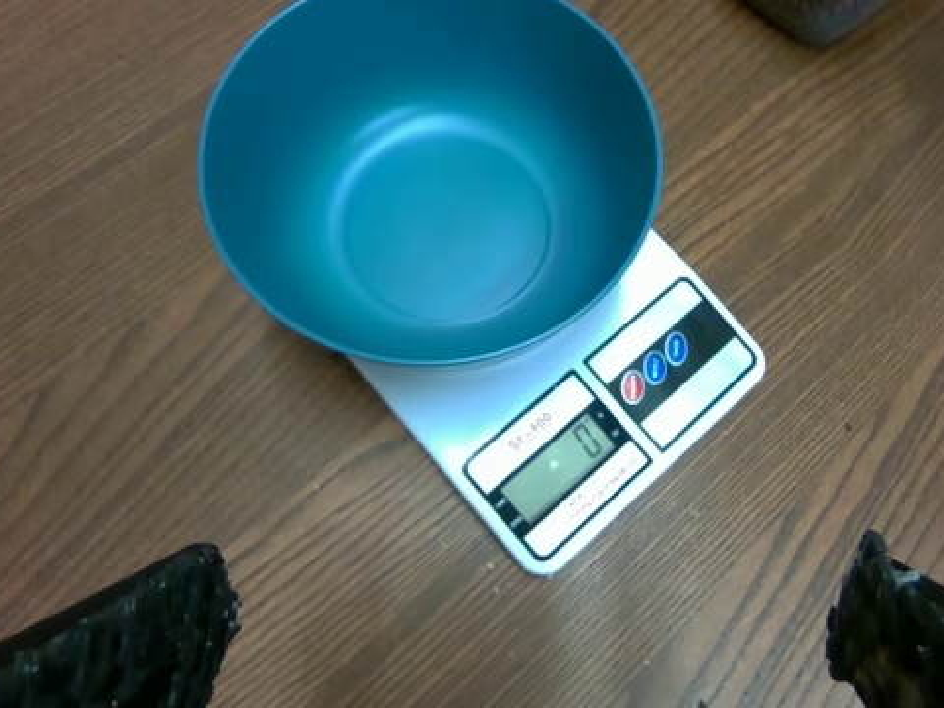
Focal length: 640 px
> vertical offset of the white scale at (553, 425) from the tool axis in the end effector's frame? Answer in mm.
down by 82 mm
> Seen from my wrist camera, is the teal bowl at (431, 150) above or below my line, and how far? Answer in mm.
up by 26 mm
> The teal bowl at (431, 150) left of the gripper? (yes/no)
yes
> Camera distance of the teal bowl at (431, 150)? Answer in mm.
302 mm
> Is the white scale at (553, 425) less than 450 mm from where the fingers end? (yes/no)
yes
